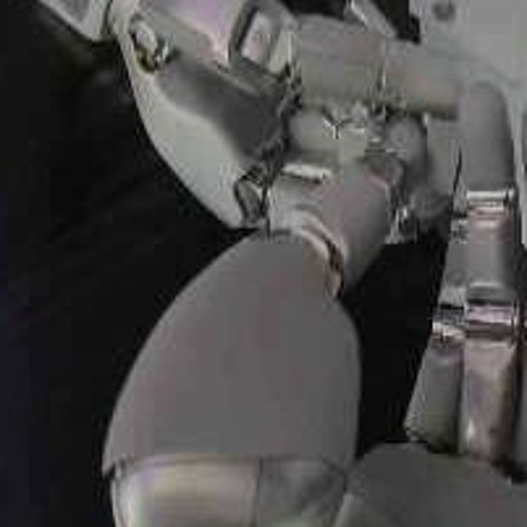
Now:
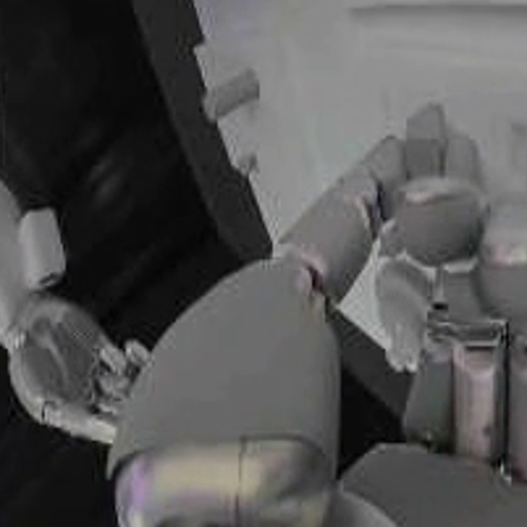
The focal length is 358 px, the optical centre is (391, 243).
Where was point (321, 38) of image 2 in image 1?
out of view
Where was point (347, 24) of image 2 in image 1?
out of view
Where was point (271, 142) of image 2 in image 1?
out of view
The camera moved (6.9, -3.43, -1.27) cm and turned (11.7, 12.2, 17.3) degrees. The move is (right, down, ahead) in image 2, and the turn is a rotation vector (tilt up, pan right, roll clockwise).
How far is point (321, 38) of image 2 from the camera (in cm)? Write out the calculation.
Match in image 1: out of view, so can't triangulate
Estimated depth: about 17.2 cm
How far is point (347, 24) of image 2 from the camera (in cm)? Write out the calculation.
Match in image 1: out of view, so can't triangulate
Estimated depth: about 15.4 cm
